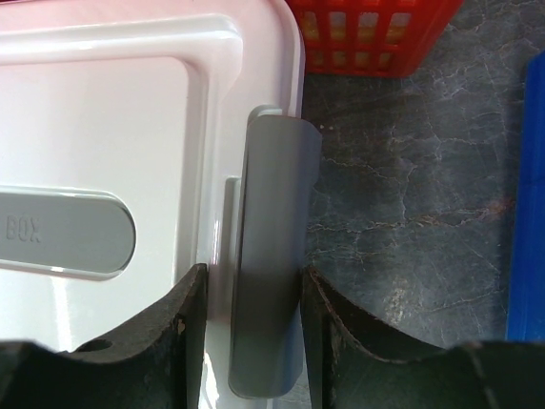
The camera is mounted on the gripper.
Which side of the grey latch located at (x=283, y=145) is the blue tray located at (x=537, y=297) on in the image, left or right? right
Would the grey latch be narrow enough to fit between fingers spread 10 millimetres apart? no
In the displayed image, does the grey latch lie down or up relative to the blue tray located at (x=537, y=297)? up
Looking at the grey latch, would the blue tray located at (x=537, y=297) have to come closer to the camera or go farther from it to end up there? closer
